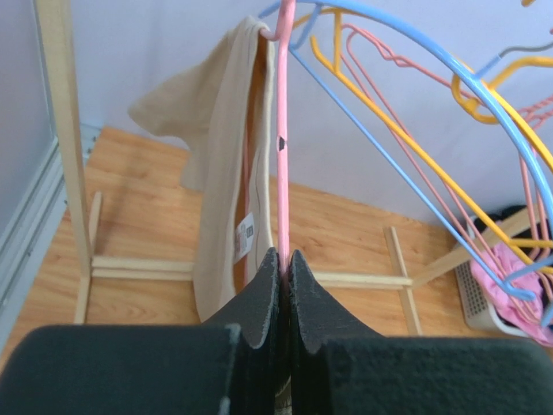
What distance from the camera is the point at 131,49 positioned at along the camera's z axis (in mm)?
593

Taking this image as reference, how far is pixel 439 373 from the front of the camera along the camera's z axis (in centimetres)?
3.1

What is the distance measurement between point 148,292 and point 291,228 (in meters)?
0.300

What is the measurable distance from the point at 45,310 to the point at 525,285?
834 mm

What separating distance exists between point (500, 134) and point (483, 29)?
224 millimetres

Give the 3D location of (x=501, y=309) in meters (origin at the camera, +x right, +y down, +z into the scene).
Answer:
(0.435, 0.198, 0.702)

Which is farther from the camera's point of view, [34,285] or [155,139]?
[155,139]

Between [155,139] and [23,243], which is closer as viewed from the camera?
[23,243]

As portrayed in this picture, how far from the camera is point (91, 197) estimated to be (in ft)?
2.081

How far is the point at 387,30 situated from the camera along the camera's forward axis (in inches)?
20.70

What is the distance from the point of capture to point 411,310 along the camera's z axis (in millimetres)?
739

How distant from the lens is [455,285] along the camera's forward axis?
2.777 ft

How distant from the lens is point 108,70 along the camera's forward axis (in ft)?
2.054

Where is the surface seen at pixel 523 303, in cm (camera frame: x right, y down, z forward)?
(48.8, 18.9, 71.4)

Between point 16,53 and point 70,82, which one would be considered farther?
point 16,53

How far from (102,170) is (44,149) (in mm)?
111

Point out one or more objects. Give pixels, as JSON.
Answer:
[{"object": "thin pink hanger", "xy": [282, 129]}]

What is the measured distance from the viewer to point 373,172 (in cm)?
78.2
